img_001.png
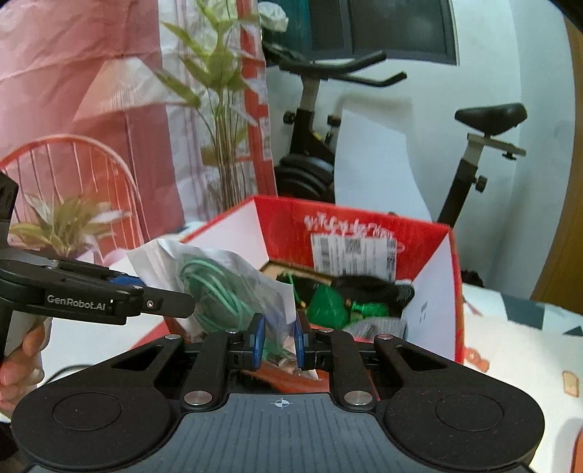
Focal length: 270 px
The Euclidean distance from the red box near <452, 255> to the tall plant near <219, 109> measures 67.4 centimetres.
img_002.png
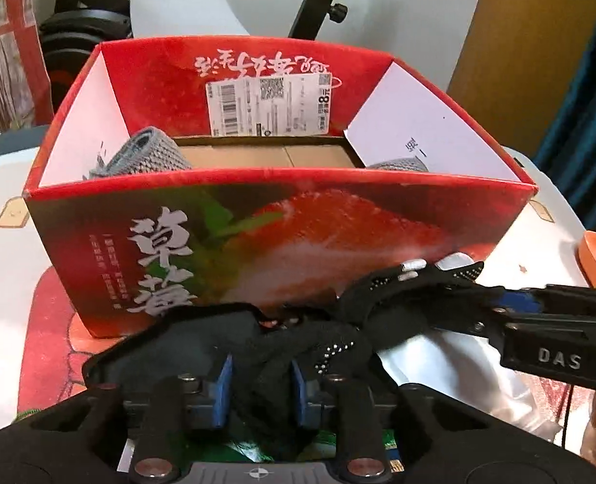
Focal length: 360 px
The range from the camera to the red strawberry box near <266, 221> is 17.2 centimetres.
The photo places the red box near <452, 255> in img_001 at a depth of 25.9 centimetres.
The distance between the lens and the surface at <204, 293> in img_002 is 20.2 centimetres.
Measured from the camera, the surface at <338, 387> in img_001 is 5.9 centimetres away.
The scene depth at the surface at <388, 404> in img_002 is 9.1 centimetres.
